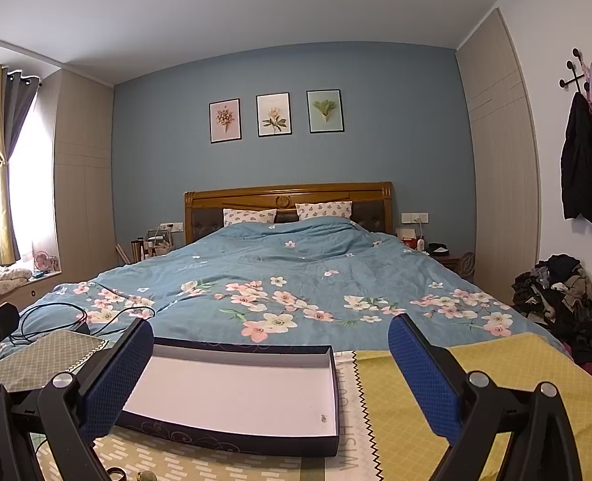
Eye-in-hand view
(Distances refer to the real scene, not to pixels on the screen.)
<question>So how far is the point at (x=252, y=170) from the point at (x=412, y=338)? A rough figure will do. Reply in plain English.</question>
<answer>Around 8 feet, point to point.</answer>
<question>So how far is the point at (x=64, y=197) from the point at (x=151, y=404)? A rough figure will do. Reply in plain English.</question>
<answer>Around 8 feet, point to point.</answer>
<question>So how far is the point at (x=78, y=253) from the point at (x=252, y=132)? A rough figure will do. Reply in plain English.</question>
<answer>Around 6 feet, point to point.</answer>
